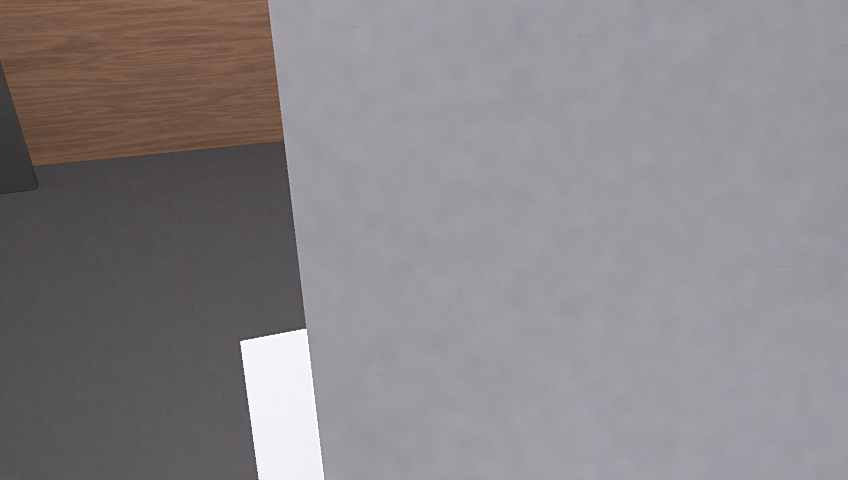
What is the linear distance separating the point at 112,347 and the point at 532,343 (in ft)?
7.004

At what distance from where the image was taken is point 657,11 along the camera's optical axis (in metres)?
0.209

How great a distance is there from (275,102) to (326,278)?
347.3cm

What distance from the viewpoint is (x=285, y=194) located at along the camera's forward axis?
3105 millimetres

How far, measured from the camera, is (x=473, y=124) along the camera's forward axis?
0.787 ft

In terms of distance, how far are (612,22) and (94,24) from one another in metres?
3.531

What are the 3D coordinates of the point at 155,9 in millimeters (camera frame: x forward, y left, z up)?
(3248, 1277, 1096)

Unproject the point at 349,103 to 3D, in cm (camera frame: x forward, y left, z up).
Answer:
(24.7, 2.7, 4.9)

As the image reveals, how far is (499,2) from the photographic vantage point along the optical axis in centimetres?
21.8

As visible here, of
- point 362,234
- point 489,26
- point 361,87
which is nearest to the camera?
point 489,26

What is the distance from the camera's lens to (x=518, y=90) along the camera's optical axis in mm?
230

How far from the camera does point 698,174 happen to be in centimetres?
23.0

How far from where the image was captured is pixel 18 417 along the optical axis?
1.866 m

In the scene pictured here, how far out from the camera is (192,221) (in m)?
2.881

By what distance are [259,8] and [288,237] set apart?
131.3cm

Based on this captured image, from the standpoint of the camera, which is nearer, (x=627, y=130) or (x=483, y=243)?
(x=627, y=130)

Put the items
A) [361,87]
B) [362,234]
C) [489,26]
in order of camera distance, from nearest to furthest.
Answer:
[489,26], [361,87], [362,234]

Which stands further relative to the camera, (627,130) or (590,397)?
(590,397)

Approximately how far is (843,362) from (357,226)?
0.618 feet

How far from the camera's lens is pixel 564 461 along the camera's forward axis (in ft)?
1.002

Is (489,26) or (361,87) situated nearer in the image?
(489,26)

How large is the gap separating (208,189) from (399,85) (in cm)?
309.1

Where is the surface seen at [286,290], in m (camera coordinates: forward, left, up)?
(2.406, 0.484, -0.178)
